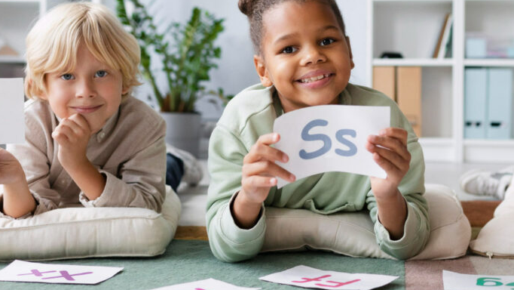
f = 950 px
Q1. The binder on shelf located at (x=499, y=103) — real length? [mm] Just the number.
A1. 276

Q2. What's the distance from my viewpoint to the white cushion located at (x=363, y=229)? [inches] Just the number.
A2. 72.3

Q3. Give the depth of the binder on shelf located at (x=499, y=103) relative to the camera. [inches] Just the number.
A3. 144.9

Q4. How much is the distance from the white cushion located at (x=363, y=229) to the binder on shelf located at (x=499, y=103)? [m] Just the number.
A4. 1.941

